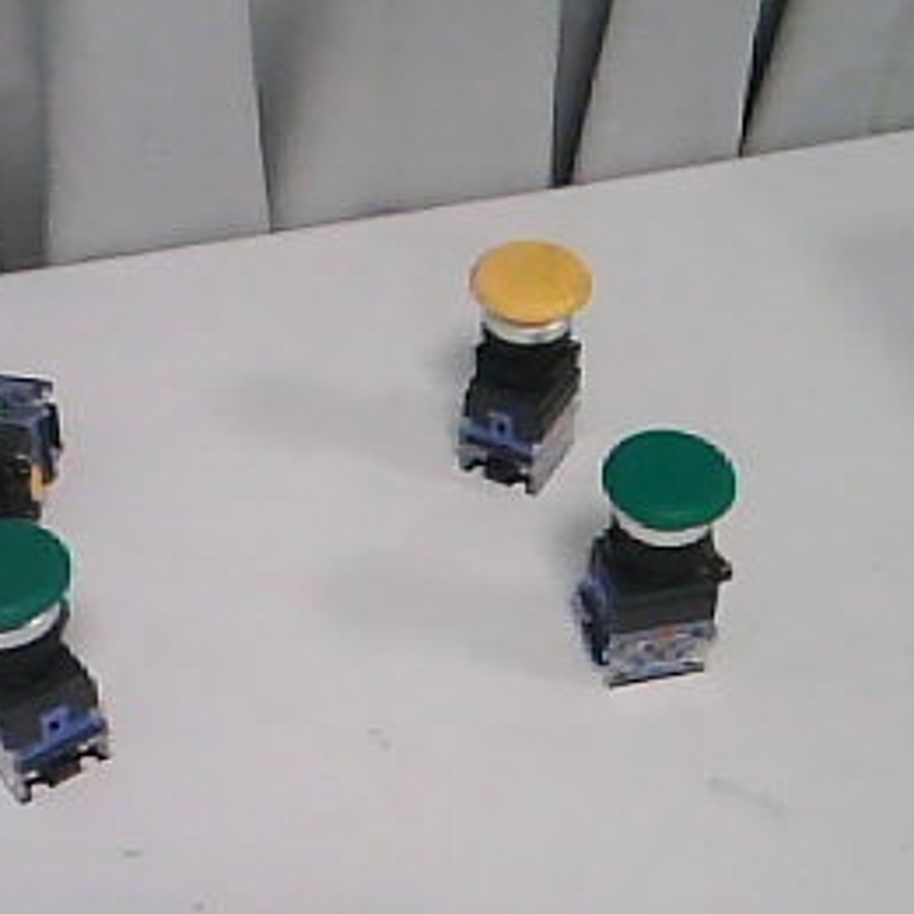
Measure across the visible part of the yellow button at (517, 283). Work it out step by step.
True size ≈ 3.7 cm
Opposite edges: (471, 283), (590, 283)
Apparent size = 590 - 471 = 119 px
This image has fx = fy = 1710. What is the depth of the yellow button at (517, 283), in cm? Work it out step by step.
Depth = focal length × true size / apparent size = 1710 × 3.7 / 119 = 53.2 cm
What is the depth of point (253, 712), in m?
0.509
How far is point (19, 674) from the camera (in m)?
0.450
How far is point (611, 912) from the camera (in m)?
0.470
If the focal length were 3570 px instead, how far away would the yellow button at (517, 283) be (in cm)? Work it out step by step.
Depth = focal length × true size / apparent size = 3570 × 3.7 / 119 = 111.0 cm
